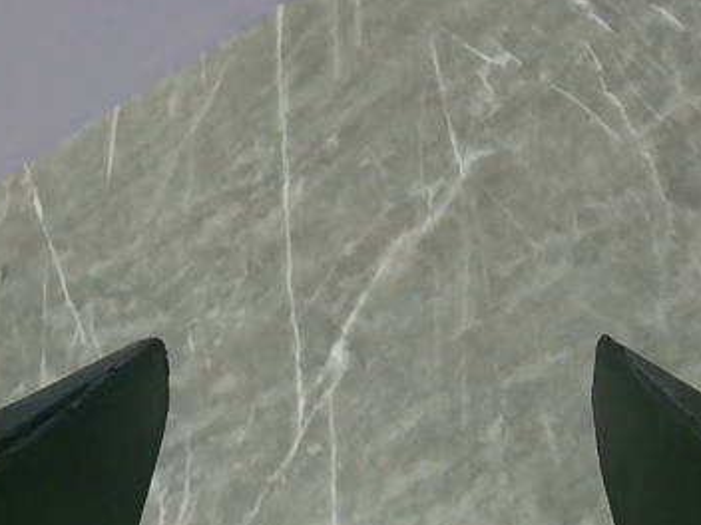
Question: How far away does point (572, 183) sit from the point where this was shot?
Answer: 43.2 centimetres or so.

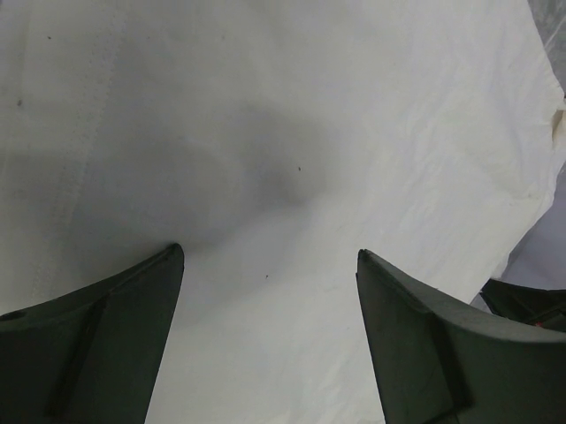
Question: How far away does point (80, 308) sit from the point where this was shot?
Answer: 8.0 centimetres or so.

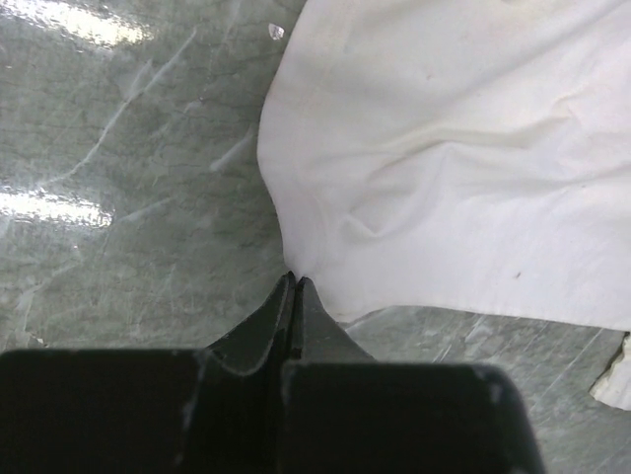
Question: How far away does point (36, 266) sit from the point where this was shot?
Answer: 16.9 centimetres or so.

